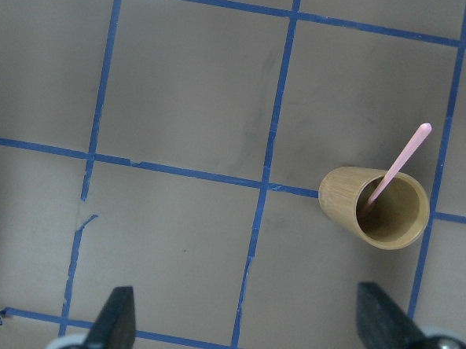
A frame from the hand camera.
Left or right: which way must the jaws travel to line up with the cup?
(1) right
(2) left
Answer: 1
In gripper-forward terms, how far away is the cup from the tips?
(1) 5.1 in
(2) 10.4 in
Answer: 2
